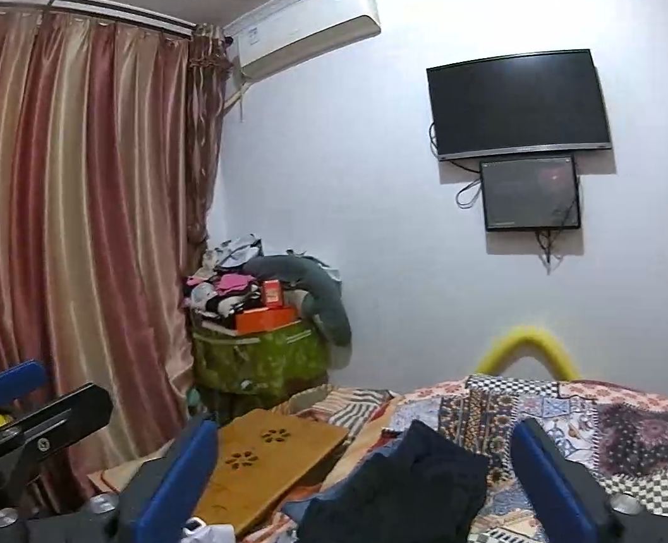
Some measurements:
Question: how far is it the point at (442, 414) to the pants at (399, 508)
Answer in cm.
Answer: 32.0 centimeters

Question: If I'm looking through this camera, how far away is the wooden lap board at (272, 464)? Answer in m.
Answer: 0.803 meters

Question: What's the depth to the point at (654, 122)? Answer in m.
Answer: 1.091 meters

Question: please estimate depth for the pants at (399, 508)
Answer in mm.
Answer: 539 millimeters

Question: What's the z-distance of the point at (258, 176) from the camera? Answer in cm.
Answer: 216.0 centimeters

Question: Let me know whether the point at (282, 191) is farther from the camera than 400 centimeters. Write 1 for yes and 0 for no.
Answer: 0

